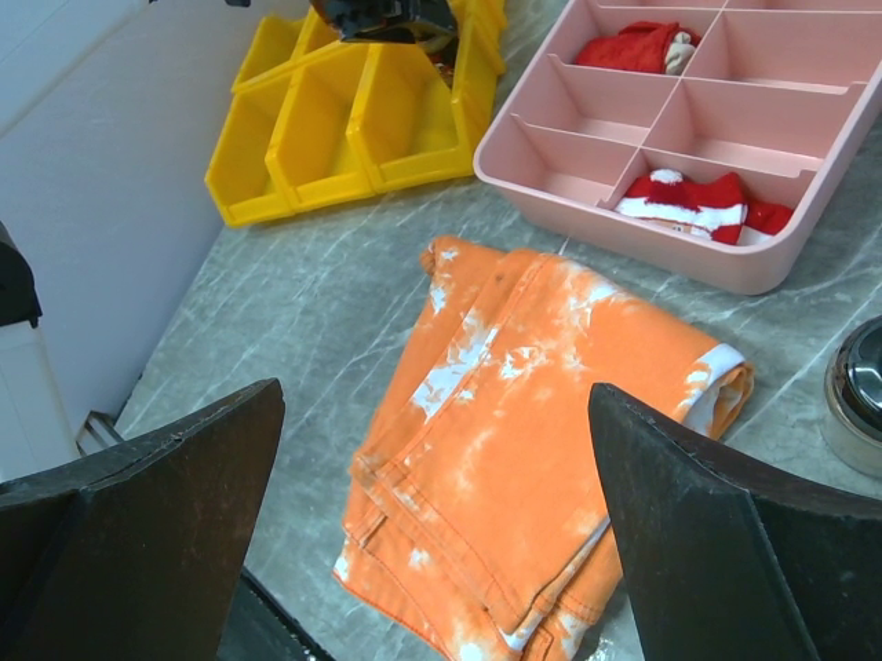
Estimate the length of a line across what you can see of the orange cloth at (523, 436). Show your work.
Physical size ≈ 28.0 cm
Opposite edges: (416, 632), (609, 282)
Size in pixels = √((609 - 416)² + (632 - 282)²) = 400 px
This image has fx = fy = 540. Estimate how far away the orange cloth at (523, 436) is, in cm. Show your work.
Distance = focal length × physical size / size in pixels = 540 × 28.0 / 400 = 37.8 cm
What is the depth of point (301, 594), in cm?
46.4
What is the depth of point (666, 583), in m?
0.094
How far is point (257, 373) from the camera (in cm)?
60.0
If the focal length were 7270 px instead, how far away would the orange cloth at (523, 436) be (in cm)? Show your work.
Distance = focal length × physical size / size in pixels = 7270 × 28.0 / 400 = 508.9 cm
